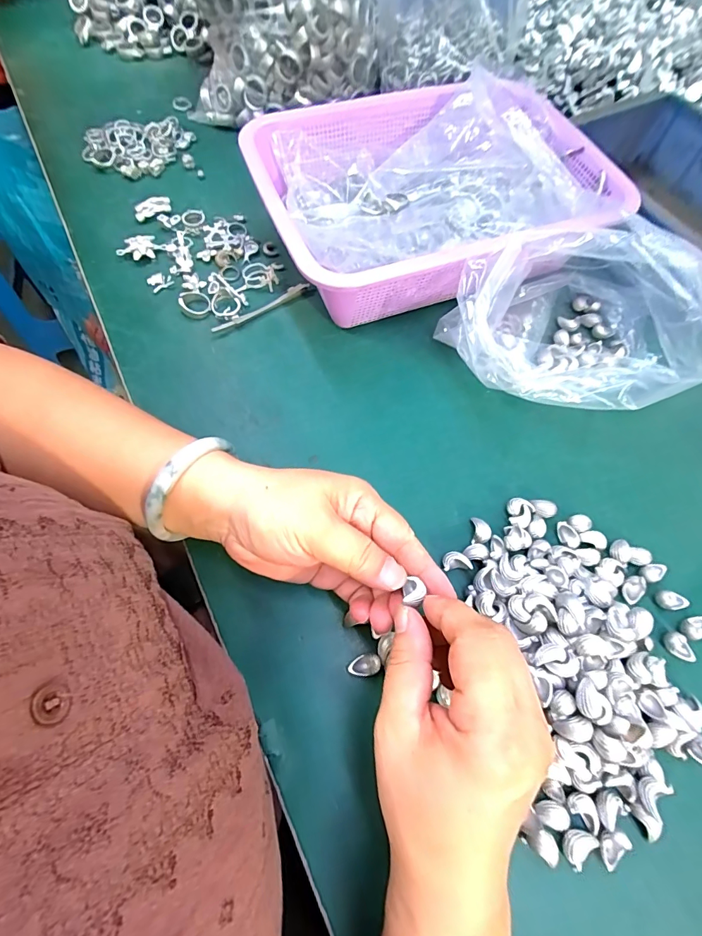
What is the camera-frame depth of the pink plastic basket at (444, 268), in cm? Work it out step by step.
Edge pixels: (277, 234), (592, 143)
Physical span across the line of sight ≈ 30.4 cm
Apparent span = √((592 − 277)² + (234 − 143)²) = 328 px
Focal length ≈ 420 px
Distance from the camera = focal length × physical span / apparent span = 420 × 30.4 / 328 = 38.9 cm
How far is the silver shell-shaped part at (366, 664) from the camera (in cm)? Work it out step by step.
Edge pixels: (347, 666), (381, 666)
Physical span across the line of sight ≈ 2.2 cm
Apparent span = 381 − 347 = 34 px
Distance from the camera = focal length × physical span / apparent span = 420 × 2.2 / 34 = 27.2 cm
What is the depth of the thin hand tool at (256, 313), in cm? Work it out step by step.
Edge pixels: (216, 333), (310, 284)
Physical span across the line of sight ≈ 9.7 cm
Apparent span = √((310 − 216)² + (333 − 284)²) = 106 px
Distance from the camera = focal length × physical span / apparent span = 420 × 9.7 / 106 = 38.4 cm
